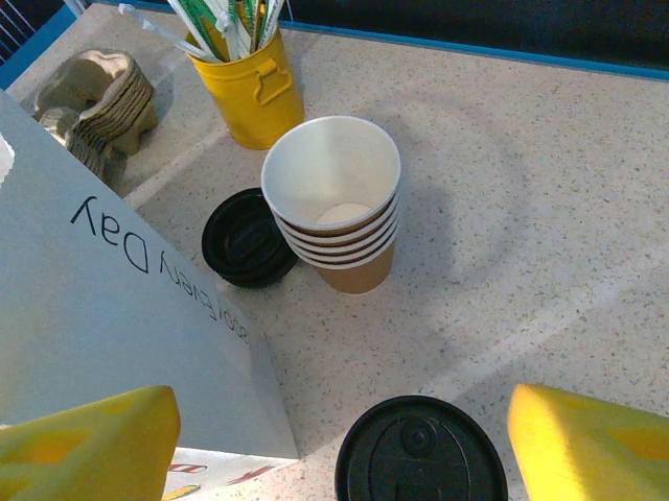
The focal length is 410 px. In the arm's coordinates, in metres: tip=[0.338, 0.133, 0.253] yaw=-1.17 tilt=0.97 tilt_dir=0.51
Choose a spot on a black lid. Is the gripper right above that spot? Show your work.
Black lid: pixel (414, 448)
Going straight down, the gripper lands at: (382, 448)
Offset right in the image ≈ 0.016 m
Offset up in the image ≈ 0.000 m
Image right, in the arm's axes = (cos(yaw), sin(yaw)) = (cos(-1.17), sin(-1.17)) = (0.390, -0.921)
Image up, in the arm's axes = (-sin(yaw), cos(yaw)) = (0.921, 0.390)
Move = offset right × image right + offset up × image up = 0.016 × (0.390, -0.921) + 0.000 × (0.921, 0.390) = (0.006, -0.015) m
New position = tip + move = (0.338, 0.133) + (0.006, -0.015) = (0.344, 0.118) m
Distance to move = √(0.006² + (-0.015)²) = 0.016 m
Lined up (within 0.02 m)? 0.016 < 0.02, so yes
